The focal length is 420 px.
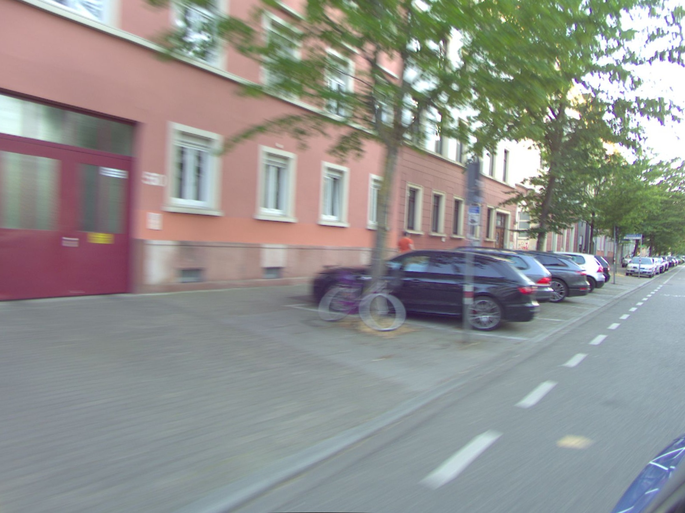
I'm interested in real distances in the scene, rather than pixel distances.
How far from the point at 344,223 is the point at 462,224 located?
31.2 ft

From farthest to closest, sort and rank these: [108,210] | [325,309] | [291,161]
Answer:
[291,161] > [108,210] > [325,309]

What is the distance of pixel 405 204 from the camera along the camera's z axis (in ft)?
55.9

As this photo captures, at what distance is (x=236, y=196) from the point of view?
1067 centimetres

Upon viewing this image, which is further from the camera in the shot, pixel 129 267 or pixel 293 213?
pixel 293 213

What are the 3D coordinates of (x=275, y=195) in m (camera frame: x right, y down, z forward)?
(-1.96, -1.72, 12.32)

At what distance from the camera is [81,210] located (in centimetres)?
801

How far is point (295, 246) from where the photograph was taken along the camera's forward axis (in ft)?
40.7

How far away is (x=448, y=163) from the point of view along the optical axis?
1971cm

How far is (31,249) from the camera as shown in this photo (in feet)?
24.3

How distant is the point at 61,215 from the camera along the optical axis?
774 cm

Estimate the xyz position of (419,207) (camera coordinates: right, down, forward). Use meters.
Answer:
(3.23, -1.99, 18.05)

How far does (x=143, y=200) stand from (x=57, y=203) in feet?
5.18

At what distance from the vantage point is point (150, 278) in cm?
901

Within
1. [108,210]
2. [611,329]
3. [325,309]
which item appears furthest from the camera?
[108,210]

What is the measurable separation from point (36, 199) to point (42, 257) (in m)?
1.04

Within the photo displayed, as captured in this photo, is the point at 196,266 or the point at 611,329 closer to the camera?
the point at 611,329

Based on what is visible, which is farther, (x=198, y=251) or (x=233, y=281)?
(x=233, y=281)

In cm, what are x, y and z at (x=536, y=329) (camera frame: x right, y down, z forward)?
(372, 135, 839)

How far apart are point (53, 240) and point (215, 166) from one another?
3814mm

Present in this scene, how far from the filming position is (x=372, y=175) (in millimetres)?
15210

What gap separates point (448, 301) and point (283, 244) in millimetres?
5368

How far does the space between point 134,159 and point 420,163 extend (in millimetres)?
11963
